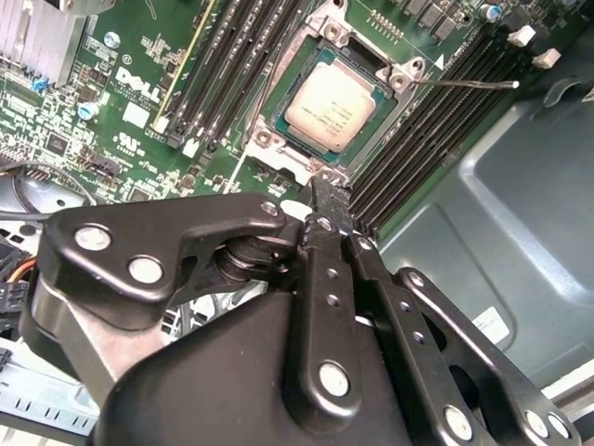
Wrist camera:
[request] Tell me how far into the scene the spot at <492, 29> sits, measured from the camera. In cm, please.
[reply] Around 18.7 centimetres.
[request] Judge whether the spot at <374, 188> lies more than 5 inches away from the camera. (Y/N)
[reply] Y.
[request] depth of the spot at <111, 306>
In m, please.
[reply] Around 0.065 metres.
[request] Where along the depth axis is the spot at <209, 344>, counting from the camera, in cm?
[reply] Around 6.6 centimetres.
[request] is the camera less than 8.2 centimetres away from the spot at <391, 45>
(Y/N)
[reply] N.
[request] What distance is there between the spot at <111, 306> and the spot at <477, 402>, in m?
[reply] Around 0.090 metres.
